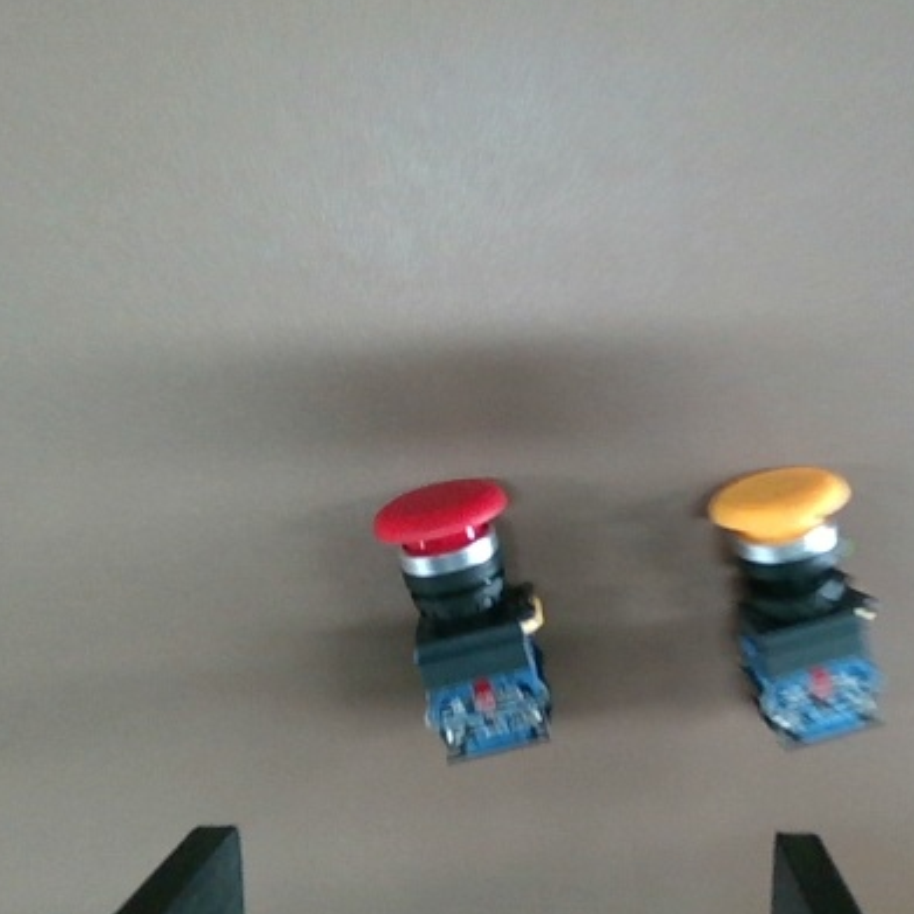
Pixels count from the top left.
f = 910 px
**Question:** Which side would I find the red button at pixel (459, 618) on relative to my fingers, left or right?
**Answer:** Left.

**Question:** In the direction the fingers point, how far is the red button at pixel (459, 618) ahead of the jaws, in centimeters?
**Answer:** Around 10 centimeters.

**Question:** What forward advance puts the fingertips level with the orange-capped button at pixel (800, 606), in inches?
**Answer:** Around 4 inches.

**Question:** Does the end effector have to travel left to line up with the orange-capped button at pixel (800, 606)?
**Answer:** No.

